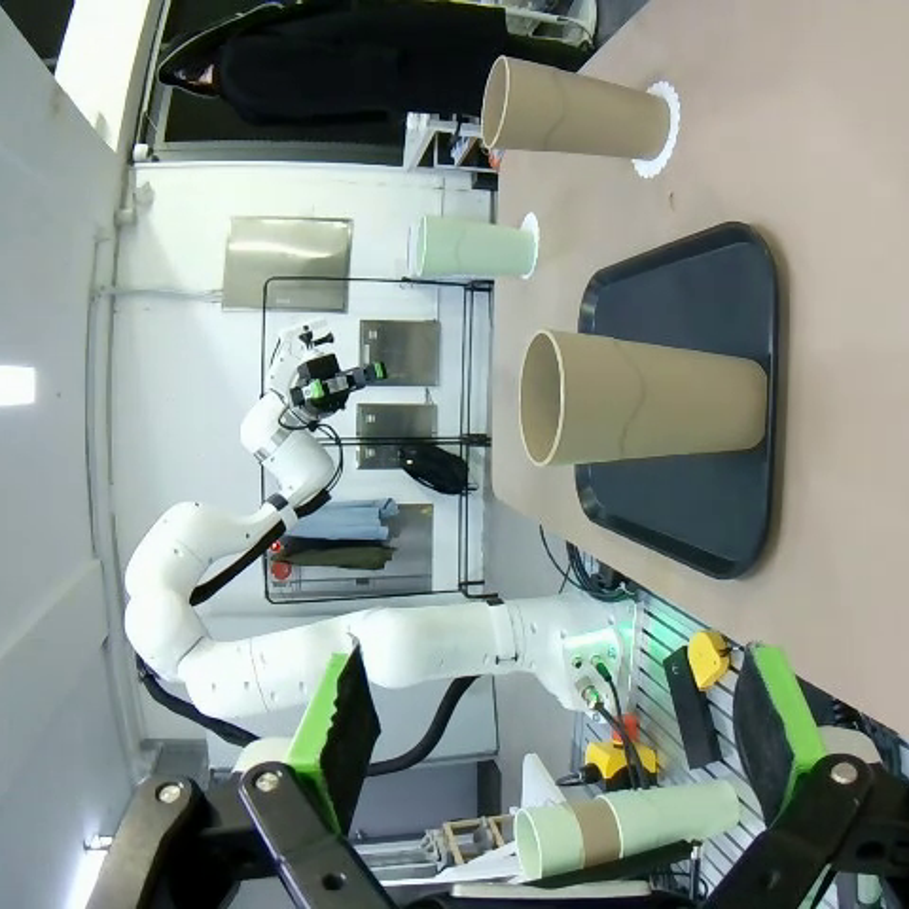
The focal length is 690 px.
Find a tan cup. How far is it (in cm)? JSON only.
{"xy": [603, 398], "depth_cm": 39.7}
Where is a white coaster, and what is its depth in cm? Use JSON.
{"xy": [644, 165], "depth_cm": 61.1}
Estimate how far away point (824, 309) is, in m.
0.400
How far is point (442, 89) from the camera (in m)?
2.126
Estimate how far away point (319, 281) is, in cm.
390.6
